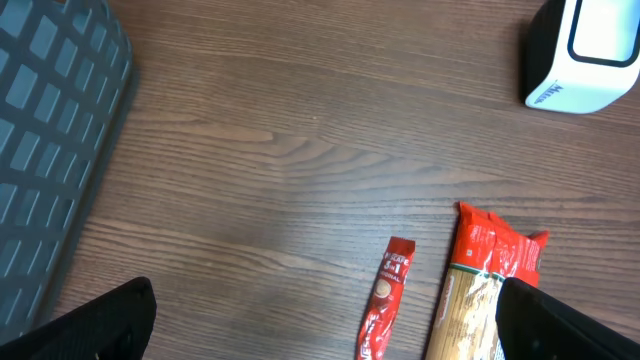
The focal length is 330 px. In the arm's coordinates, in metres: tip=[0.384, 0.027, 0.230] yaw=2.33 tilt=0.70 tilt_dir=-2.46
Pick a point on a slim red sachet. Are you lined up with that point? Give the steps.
Slim red sachet: at (374, 336)
Spot straight below the gripper: (304, 272)
Error right in the image ≈ 0.067 m
Error up in the image ≈ -0.058 m
Image right, in the arm's axes = (cos(yaw), sin(yaw)) = (cos(2.33), sin(2.33)) = (-0.688, 0.725)
Image up, in the arm's axes = (-sin(yaw), cos(yaw)) = (-0.725, -0.688)
Move = error right × image right + error up × image up = 0.067 × (-0.688, 0.725) + (-0.058) × (-0.725, -0.688) = (-0.004, 0.088) m
Target = tip + move = (0.384, 0.027) + (-0.004, 0.088) = (0.380, 0.115) m
Distance to move = √((-0.004)² + 0.088²) = 0.088 m
Lined up (within 0.02 m)? 0.088 ≥ 0.02, so no
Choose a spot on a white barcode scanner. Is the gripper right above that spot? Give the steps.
White barcode scanner: at (583, 44)
Spot straight below the gripper: (304, 272)
Error right in the image ≈ 0.271 m
Error up in the image ≈ 0.221 m
Image right, in the arm's axes = (cos(yaw), sin(yaw)) = (cos(2.33), sin(2.33)) = (-0.688, 0.725)
Image up, in the arm's axes = (-sin(yaw), cos(yaw)) = (-0.725, -0.688)
Move = error right × image right + error up × image up = 0.271 × (-0.688, 0.725) + 0.221 × (-0.725, -0.688) = (-0.347, 0.044) m
Target = tip + move = (0.384, 0.027) + (-0.347, 0.044) = (0.037, 0.071) m
Distance to move = √((-0.347)² + 0.044²) = 0.350 m
Lined up (within 0.02 m)? 0.350 ≥ 0.02, so no
